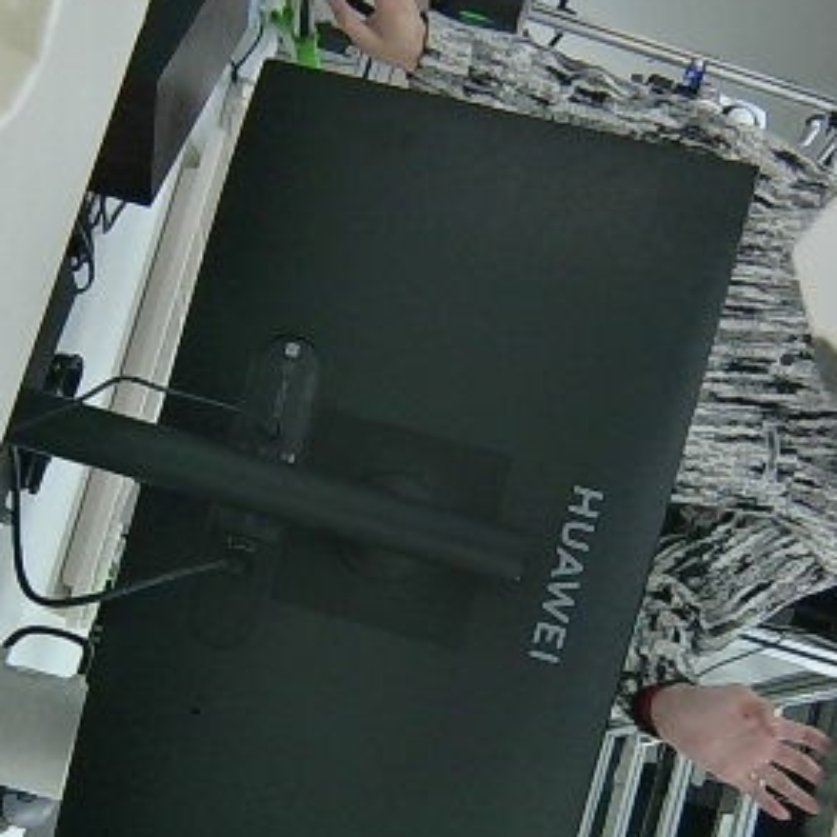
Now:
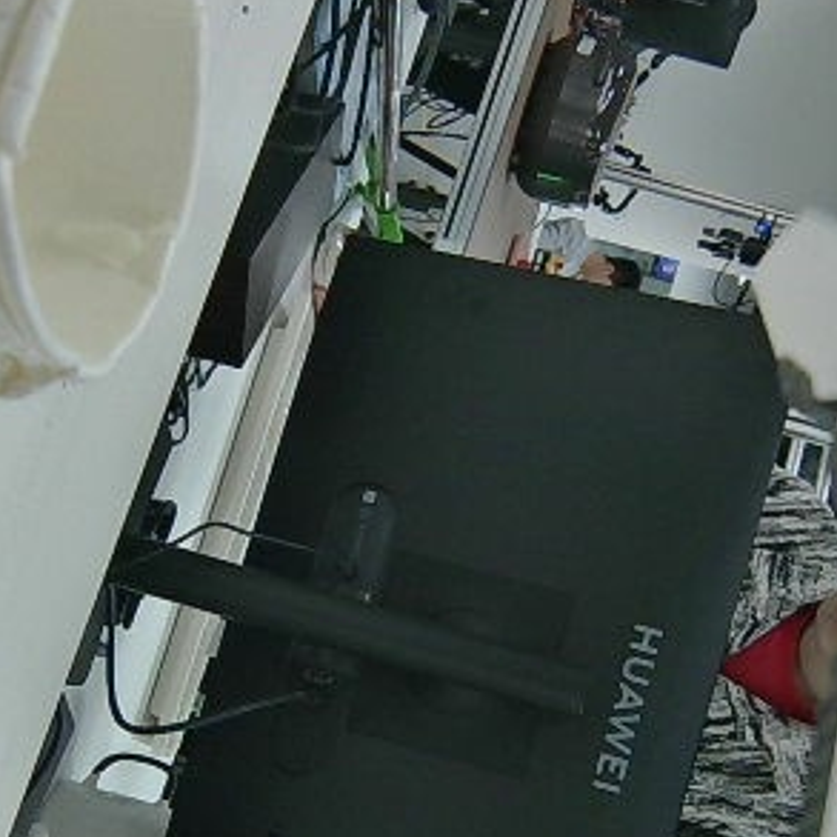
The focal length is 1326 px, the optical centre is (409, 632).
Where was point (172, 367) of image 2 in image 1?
[71, 202]
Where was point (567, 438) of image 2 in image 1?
[503, 286]
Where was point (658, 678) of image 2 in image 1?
[598, 543]
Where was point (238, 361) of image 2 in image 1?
[146, 199]
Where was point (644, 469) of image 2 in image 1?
[584, 321]
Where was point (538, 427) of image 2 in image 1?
[472, 274]
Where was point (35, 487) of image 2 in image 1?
out of view
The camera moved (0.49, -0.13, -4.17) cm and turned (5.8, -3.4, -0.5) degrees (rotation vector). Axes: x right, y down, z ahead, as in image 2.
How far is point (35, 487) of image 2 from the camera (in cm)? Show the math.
Match in image 1: out of view, so can't triangulate
Depth by eye: about 53.9 cm
